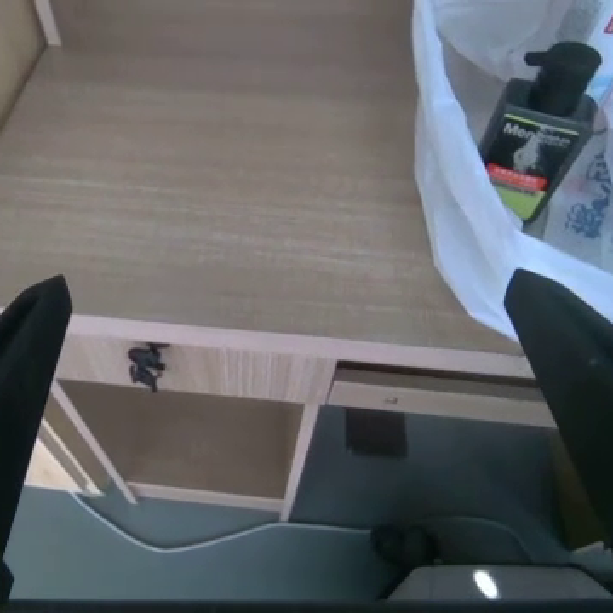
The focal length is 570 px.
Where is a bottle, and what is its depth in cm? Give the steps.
Pixel: (537, 135)
Edge pixels: (501, 98), (581, 149)
Size in the image = sqrt((581 - 501)^2 + (149 - 98)^2) = 95 px
Physical size: about 6.7 cm
Depth = focal length * physical size / size in the image = 570 * 6.7 / 95 = 40.2 cm
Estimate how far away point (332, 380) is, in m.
0.500
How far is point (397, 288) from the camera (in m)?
0.429
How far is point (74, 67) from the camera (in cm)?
58.0
